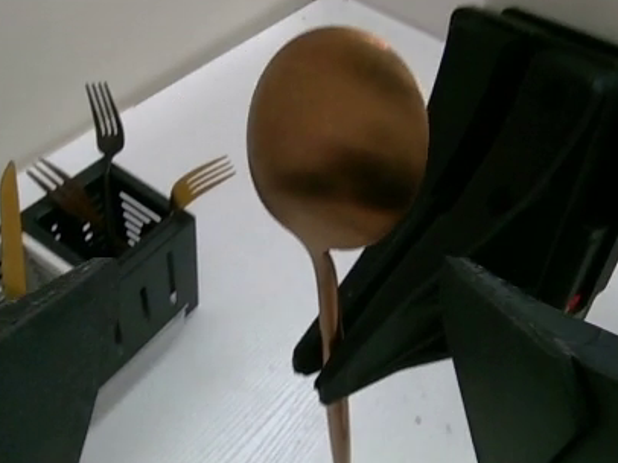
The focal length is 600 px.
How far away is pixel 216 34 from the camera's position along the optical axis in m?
0.828

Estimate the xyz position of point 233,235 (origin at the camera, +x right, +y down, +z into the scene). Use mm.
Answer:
(-80, 4, 634)

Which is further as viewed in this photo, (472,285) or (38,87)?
(38,87)

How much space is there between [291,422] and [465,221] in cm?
37.9

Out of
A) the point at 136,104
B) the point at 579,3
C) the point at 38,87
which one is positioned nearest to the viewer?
the point at 579,3

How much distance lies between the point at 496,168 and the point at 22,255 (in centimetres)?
37.9

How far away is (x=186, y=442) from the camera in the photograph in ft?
1.610

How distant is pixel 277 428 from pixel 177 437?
0.083 m

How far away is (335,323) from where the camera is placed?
0.603 feet

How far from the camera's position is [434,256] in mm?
180

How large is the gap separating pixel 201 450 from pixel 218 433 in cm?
1.9

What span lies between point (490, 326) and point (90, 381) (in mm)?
86

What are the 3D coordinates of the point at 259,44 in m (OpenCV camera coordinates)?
(-0.073, -0.276, 0.868)

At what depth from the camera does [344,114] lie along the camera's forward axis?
0.474 ft

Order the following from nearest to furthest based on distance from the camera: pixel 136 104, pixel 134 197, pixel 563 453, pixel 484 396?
pixel 563 453 < pixel 484 396 < pixel 134 197 < pixel 136 104

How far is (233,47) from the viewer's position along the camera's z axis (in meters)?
0.884

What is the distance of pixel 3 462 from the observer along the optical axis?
0.308ft

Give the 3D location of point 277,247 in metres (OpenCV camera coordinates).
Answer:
(-0.033, 0.016, 0.632)

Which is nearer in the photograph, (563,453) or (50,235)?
(563,453)

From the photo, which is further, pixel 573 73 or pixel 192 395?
pixel 192 395

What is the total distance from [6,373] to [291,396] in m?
0.450

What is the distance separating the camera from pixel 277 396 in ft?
1.723

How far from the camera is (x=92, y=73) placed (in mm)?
671
